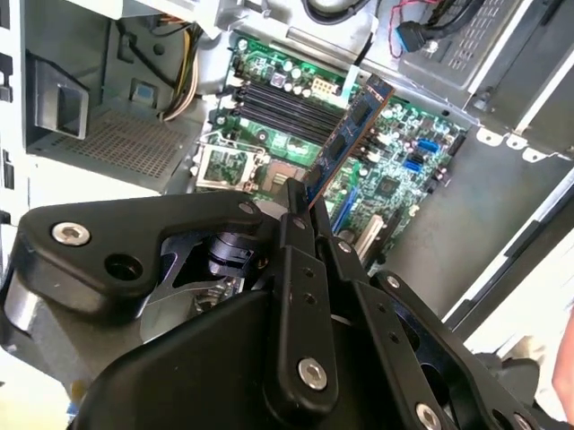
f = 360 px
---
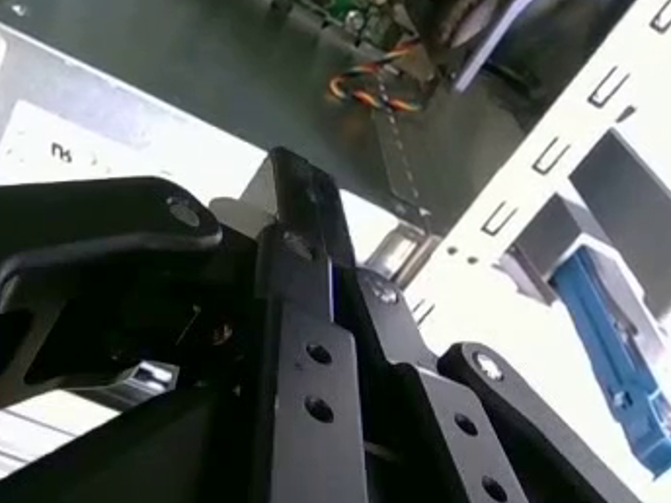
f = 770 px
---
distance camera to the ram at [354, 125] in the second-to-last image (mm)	131
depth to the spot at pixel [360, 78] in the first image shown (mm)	339
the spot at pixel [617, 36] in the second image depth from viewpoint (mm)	190
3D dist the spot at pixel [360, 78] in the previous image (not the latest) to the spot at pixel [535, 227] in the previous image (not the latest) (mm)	198
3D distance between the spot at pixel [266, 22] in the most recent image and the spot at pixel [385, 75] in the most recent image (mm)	56
